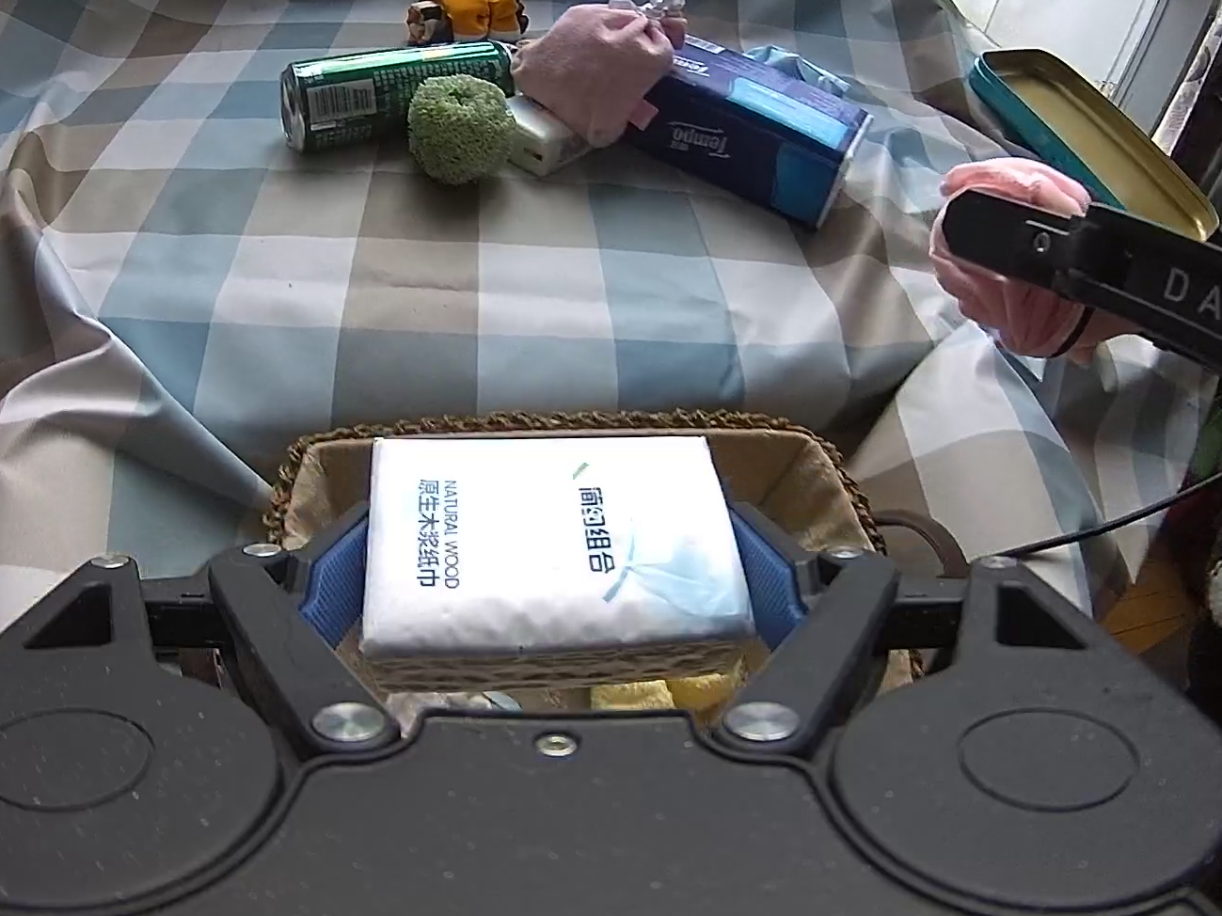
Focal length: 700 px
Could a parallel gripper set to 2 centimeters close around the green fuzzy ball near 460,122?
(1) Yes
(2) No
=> 2
